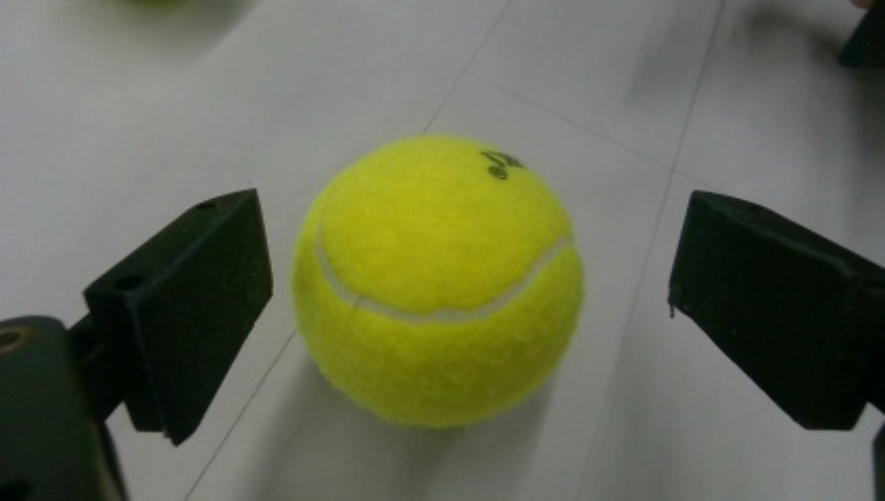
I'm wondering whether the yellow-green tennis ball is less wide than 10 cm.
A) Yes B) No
A
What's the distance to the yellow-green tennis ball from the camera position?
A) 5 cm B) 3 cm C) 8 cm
C
